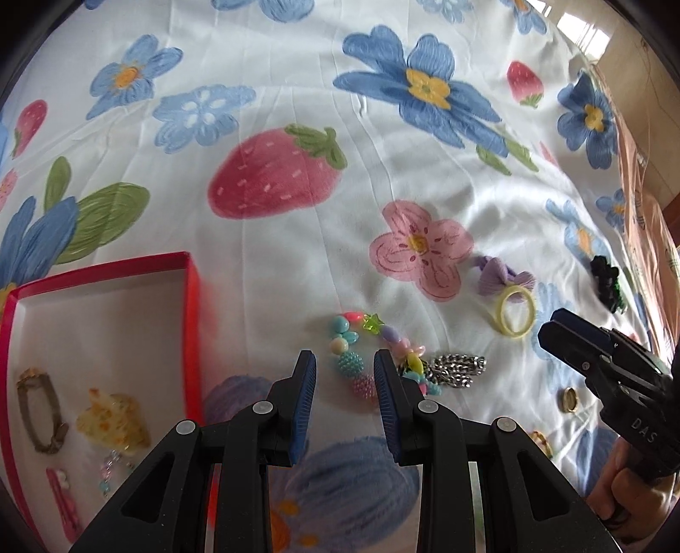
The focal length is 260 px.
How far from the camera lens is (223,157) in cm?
19.2

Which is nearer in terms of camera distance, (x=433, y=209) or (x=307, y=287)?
(x=307, y=287)

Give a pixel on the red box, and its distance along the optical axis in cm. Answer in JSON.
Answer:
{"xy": [193, 323], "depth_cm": 12.6}

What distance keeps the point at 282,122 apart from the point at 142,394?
0.797 ft

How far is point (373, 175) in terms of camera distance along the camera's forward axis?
0.642 ft

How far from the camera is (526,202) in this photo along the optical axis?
0.230m

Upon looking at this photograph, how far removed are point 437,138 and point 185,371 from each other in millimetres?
303

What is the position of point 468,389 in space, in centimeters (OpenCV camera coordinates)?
(7.4, 5.8, 13.7)

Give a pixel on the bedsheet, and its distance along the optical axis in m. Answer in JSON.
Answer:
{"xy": [382, 179], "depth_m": 0.195}

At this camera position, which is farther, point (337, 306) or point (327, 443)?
point (337, 306)

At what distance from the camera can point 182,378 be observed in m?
0.116

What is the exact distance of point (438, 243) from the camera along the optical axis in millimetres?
179

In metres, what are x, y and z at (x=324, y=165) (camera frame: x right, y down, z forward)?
(-0.015, -0.098, 0.193)

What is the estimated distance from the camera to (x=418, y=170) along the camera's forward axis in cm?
20.6

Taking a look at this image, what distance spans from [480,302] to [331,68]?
32.9 cm

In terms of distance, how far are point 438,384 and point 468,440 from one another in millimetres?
73

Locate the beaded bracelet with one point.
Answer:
(361, 353)

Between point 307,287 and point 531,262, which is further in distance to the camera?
point 531,262

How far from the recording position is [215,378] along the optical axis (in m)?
0.122

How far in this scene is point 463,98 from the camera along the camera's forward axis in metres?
0.304
